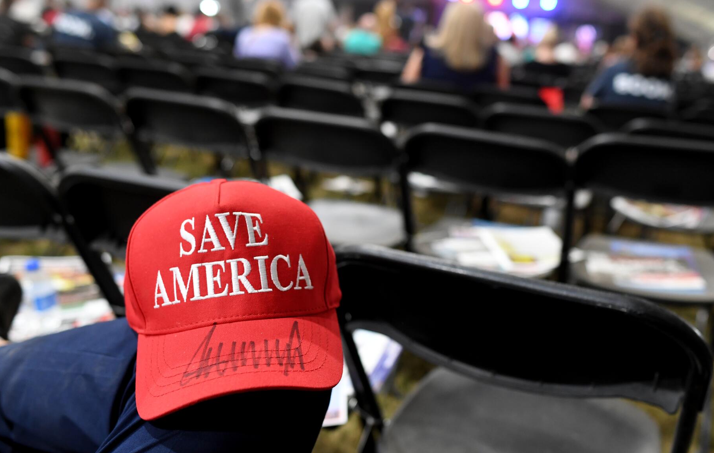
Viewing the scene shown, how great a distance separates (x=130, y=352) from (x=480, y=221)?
1.65m

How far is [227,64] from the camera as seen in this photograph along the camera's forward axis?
4.15m

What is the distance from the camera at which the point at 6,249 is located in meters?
2.60

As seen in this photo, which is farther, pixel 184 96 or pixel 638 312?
pixel 184 96

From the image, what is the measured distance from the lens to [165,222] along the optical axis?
60 cm

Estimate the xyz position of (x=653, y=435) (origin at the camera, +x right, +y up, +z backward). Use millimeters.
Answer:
(578, -406, -1027)

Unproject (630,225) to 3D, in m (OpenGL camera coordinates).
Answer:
(1.74, 0.01, -3.35)

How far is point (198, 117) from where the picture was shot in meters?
2.09

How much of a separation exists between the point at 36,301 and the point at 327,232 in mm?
941

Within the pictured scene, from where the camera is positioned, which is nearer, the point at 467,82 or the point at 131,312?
the point at 131,312

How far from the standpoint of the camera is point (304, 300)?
61 centimetres

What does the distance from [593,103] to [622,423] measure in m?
2.84

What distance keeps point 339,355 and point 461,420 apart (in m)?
0.58

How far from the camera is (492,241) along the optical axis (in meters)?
1.83

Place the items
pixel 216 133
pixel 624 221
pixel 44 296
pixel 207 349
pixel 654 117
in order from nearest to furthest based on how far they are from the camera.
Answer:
1. pixel 207 349
2. pixel 44 296
3. pixel 216 133
4. pixel 654 117
5. pixel 624 221

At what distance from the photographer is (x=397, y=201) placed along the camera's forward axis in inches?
122

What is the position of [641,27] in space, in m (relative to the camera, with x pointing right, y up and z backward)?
(1.72, 1.20, -3.17)

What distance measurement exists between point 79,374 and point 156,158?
360cm

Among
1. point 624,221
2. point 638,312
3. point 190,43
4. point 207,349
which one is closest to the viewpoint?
point 207,349

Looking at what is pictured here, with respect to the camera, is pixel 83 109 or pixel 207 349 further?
pixel 83 109

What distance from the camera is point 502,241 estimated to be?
1837 millimetres

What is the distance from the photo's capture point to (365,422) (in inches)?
42.4

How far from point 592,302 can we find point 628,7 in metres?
25.3
